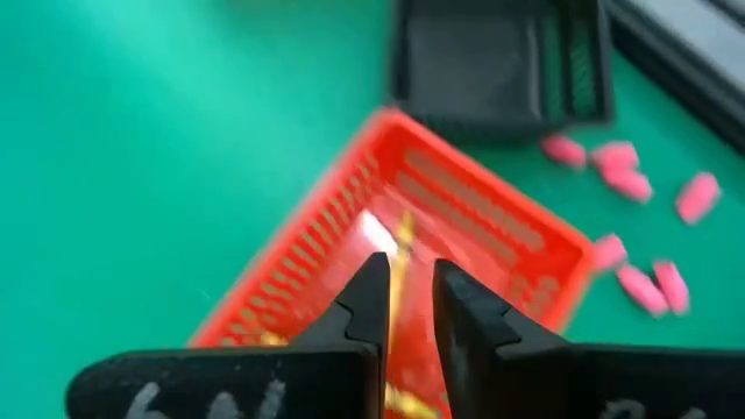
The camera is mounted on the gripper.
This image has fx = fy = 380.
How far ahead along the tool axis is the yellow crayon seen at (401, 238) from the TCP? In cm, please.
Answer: 9.7 centimeters
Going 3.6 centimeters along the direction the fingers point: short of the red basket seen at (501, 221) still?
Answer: yes
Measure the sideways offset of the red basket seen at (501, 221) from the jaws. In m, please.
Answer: 0.050 meters right
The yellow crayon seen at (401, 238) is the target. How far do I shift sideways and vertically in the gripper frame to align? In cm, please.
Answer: 0.4 centimeters right, 3.2 centimeters down
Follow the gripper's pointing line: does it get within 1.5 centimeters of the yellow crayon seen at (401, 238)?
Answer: no
